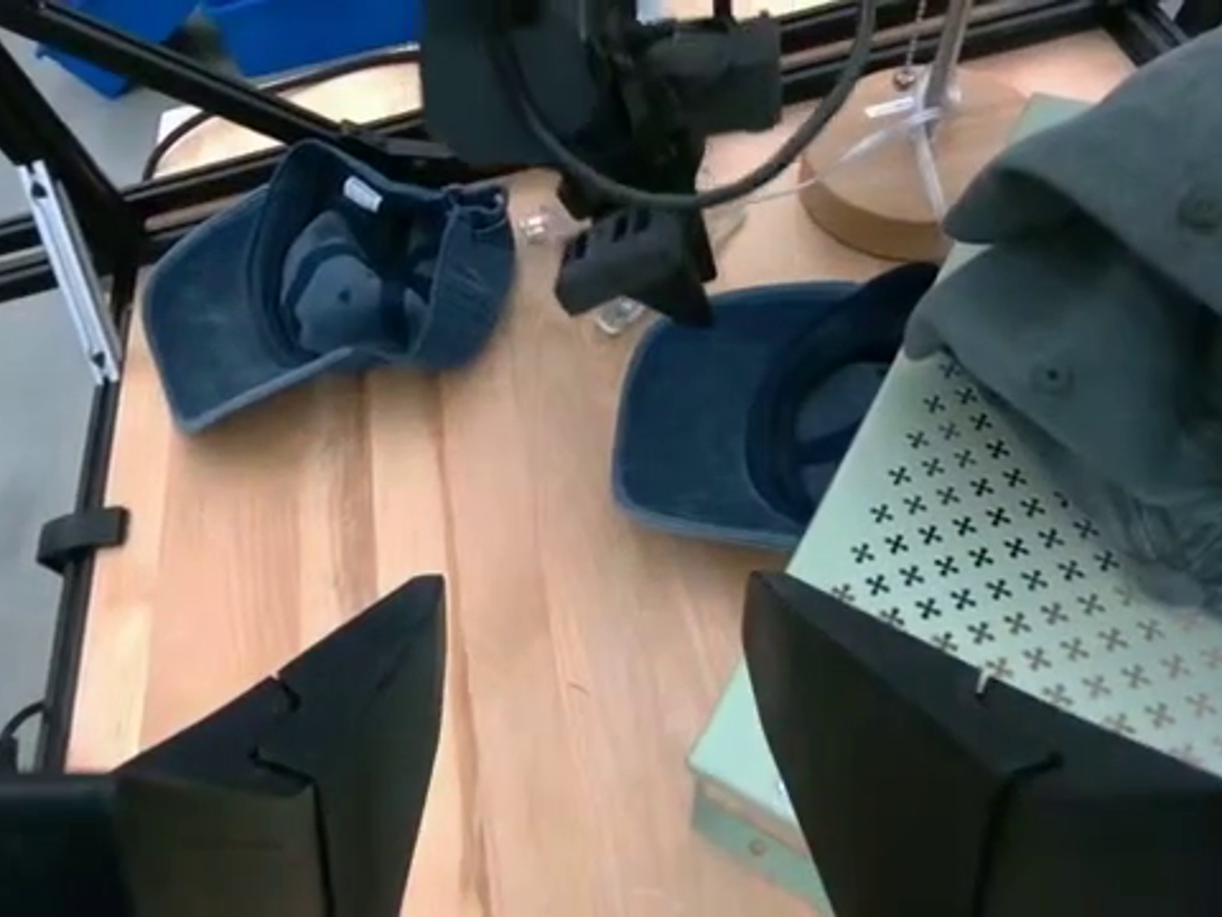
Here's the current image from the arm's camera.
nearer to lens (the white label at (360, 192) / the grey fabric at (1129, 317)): The grey fabric
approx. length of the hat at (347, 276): 25.5 cm
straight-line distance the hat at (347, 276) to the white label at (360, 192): 7.3 cm
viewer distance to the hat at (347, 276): 52.8 cm
